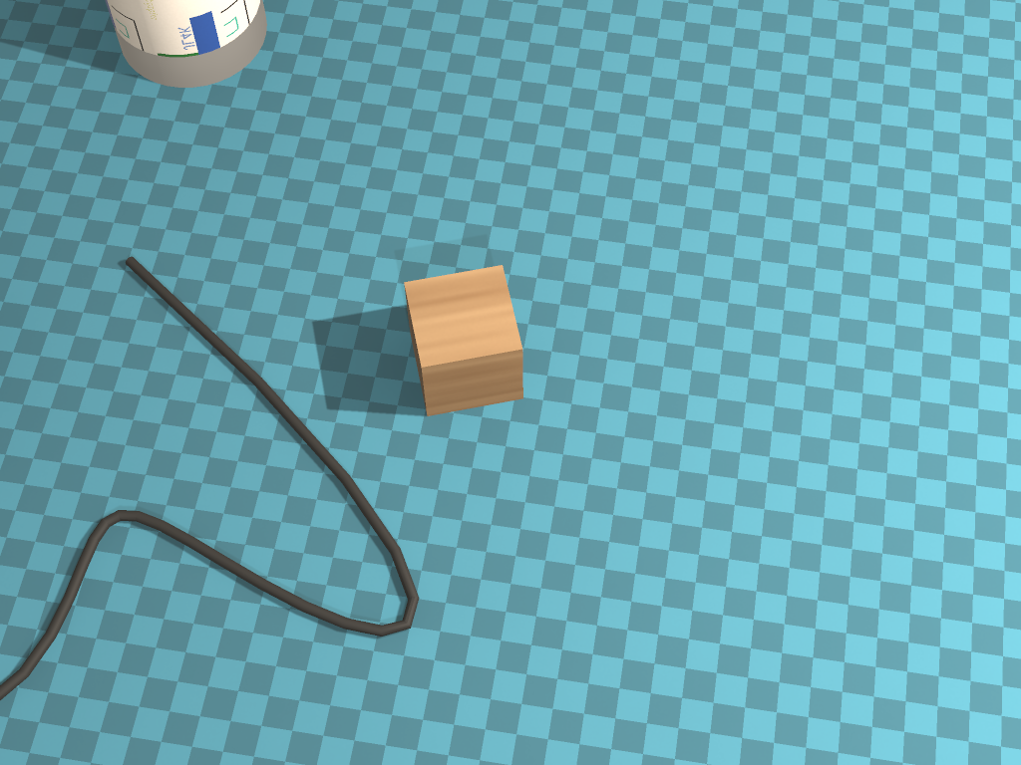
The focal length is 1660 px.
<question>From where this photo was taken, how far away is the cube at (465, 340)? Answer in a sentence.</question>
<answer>Measured from the camera, the cube at (465, 340) is 0.457 metres away.</answer>
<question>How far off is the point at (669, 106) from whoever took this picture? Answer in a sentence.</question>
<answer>Seen from the camera, the point at (669, 106) lies at a depth of 0.532 metres.</answer>
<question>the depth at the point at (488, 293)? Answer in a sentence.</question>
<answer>In this image, the depth of the point at (488, 293) is roughly 0.465 metres.</answer>
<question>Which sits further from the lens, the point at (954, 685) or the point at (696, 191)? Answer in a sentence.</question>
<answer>Between the point at (696, 191) and the point at (954, 685), the object deeper in the scene is the point at (696, 191).</answer>
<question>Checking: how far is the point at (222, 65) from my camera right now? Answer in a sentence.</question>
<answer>Seen from the camera, the point at (222, 65) lies at a depth of 0.534 metres.</answer>
